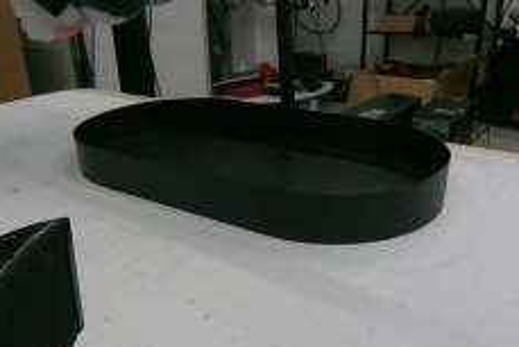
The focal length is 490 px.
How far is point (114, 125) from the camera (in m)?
0.446
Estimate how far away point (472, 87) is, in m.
2.659
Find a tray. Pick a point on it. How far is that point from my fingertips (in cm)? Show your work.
Where the fingertips would meet: pixel (297, 245), depth ~ 11.2 cm
Tray: pixel (309, 178), depth ~ 35.7 cm
Forward = object depth - fingertip depth = 35.7 - 11.2 = 24.5 cm
Right of the fingertips ~ 2.8 cm
Down from the fingertips ~ -3.4 cm
Distance = sqrt(forward**2 + right**2 + down**2) = sqrt(24.5**2 + 2.8**2 + (-3.4)**2) = 24.9 cm
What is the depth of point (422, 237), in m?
0.274
